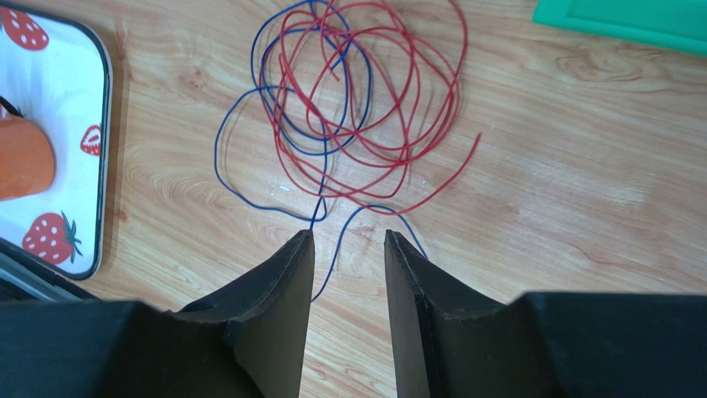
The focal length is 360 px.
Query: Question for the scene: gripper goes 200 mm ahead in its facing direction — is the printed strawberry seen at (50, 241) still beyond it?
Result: no
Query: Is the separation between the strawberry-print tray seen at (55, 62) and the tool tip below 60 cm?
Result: yes
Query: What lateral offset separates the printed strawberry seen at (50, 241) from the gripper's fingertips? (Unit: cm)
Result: 34.4 cm to the left or so.
